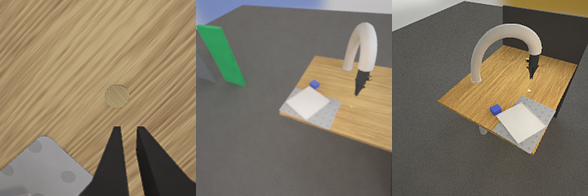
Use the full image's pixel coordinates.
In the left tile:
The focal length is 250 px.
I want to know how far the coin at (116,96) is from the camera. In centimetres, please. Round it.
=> 24
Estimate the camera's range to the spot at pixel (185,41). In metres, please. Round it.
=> 0.22
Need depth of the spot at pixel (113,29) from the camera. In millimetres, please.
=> 224
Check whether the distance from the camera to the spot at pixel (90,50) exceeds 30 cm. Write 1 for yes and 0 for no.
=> 0
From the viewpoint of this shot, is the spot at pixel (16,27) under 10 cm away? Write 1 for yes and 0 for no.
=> 0
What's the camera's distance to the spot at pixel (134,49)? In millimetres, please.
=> 228
